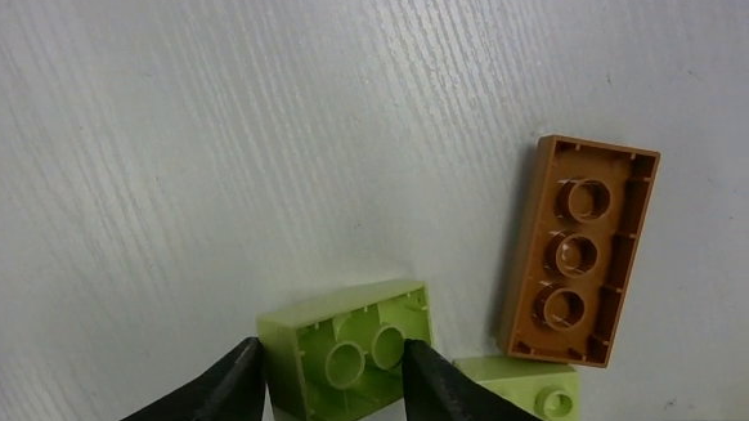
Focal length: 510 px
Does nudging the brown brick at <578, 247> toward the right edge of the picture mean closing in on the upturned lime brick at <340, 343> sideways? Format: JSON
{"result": "no"}
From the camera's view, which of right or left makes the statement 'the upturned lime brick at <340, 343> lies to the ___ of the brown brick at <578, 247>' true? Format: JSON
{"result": "left"}
